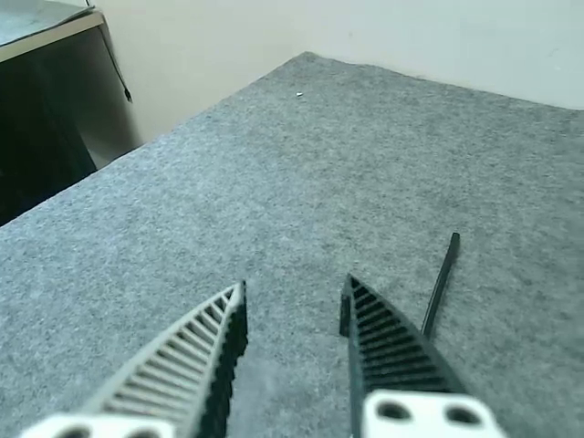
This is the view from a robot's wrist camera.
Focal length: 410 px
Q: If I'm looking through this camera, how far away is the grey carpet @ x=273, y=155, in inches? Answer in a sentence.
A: The grey carpet @ x=273, y=155 has a depth from the camera of 16.3 inches.
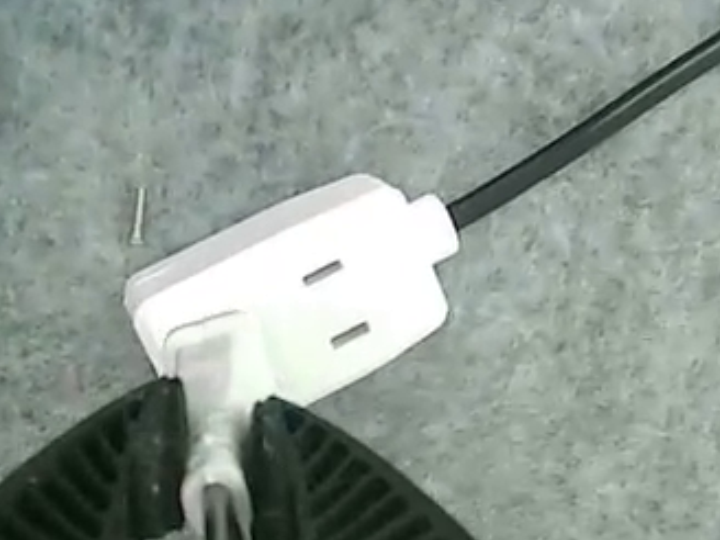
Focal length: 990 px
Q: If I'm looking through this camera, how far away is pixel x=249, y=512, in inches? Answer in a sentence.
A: Pixel x=249, y=512 has a depth from the camera of 4.9 inches.
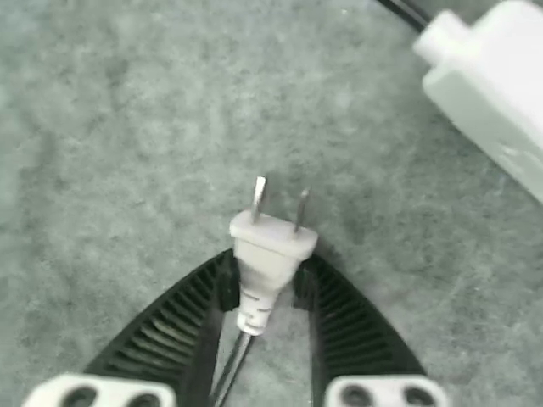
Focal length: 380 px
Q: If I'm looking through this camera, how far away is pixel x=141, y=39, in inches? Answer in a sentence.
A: Pixel x=141, y=39 has a depth from the camera of 4.5 inches.
